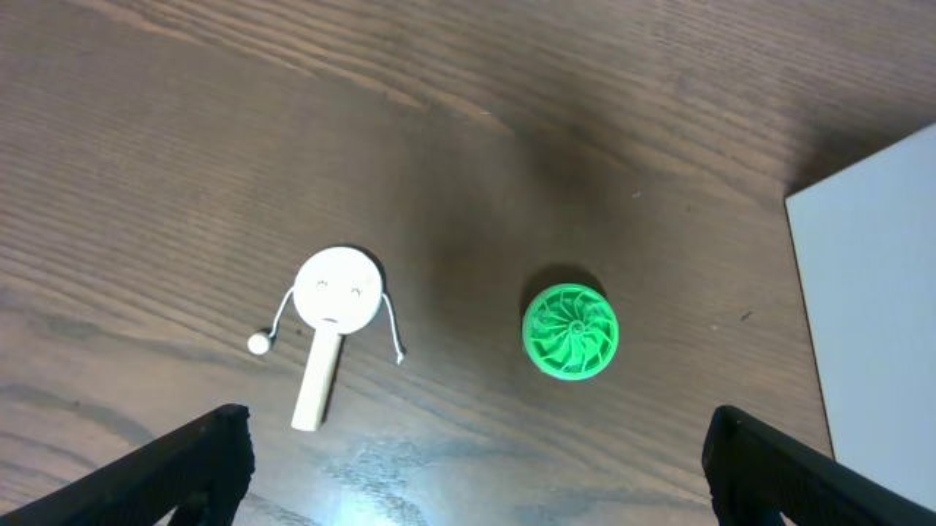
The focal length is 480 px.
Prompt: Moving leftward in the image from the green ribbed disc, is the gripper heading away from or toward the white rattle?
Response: Toward.

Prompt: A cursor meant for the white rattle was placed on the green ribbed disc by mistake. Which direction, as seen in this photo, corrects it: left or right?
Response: Left.

